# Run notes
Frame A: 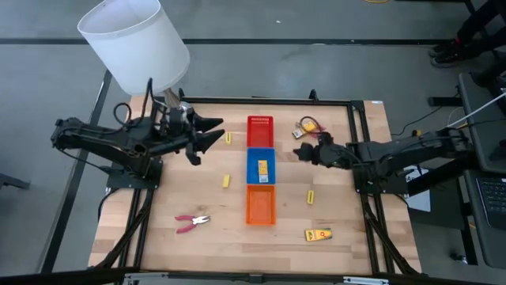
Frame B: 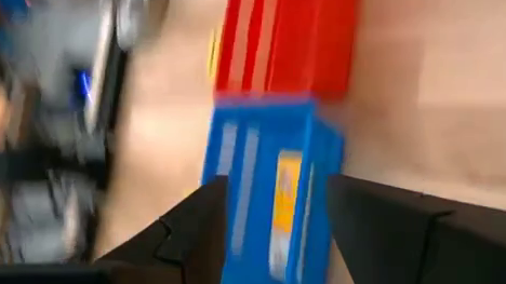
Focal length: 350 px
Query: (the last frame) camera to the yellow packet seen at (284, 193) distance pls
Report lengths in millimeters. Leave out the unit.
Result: 280
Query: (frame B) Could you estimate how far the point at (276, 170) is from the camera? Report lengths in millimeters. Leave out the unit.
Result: 320
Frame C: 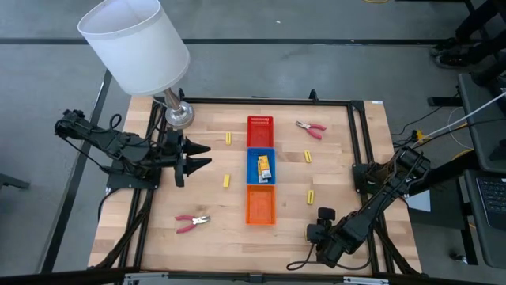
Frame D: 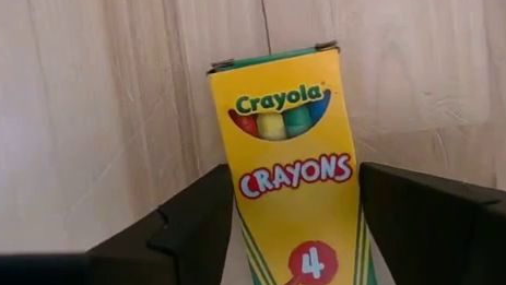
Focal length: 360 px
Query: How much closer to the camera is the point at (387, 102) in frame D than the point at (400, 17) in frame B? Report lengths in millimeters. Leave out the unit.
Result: 146
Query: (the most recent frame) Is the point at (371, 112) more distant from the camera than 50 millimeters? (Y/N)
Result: Y
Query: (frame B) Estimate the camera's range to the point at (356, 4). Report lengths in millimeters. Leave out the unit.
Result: 276
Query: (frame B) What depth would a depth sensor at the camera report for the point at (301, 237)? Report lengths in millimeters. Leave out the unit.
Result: 230
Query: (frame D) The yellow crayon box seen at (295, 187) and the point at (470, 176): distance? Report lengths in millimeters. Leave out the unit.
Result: 59
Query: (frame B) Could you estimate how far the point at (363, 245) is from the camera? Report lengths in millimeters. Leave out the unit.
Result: 83
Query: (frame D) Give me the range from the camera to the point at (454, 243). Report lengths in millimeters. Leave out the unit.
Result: 62
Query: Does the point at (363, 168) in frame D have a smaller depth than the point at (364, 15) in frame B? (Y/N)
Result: Y
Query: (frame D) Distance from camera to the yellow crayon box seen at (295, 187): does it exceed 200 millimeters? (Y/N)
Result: N
